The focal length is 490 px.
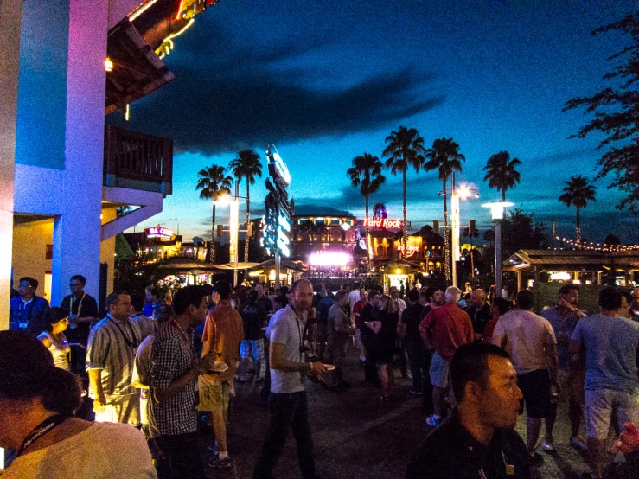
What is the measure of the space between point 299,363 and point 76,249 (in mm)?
6484

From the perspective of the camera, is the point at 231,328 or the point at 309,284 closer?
the point at 309,284

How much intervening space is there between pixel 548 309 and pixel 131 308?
5.48 meters

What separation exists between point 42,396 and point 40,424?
9cm

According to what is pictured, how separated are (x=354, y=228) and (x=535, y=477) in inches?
2388

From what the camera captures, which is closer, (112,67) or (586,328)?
(586,328)

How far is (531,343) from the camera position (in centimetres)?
544

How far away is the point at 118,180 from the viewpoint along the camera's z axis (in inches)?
425

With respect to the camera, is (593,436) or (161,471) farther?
(593,436)

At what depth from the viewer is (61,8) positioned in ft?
30.3

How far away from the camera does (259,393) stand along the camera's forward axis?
8844 mm

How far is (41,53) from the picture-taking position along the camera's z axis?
906 centimetres

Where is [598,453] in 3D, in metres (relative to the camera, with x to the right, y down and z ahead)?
(2.56, 1.96, 4.48)

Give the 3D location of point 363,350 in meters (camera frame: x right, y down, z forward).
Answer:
(1.02, 2.57, 11.32)

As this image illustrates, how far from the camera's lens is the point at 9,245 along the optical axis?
3.49 meters

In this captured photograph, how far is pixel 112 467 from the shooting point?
1575 mm

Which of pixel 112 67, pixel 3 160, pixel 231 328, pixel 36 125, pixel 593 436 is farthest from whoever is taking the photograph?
pixel 112 67

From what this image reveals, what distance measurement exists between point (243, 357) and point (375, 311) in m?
3.00

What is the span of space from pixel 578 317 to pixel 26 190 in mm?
8836

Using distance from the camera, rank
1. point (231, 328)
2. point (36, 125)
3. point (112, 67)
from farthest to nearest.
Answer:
point (112, 67) → point (36, 125) → point (231, 328)

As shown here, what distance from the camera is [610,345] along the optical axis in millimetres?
4570

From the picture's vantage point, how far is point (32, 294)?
6641 mm

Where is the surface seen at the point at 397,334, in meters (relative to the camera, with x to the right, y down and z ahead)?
(1.52, 1.84, 9.53)
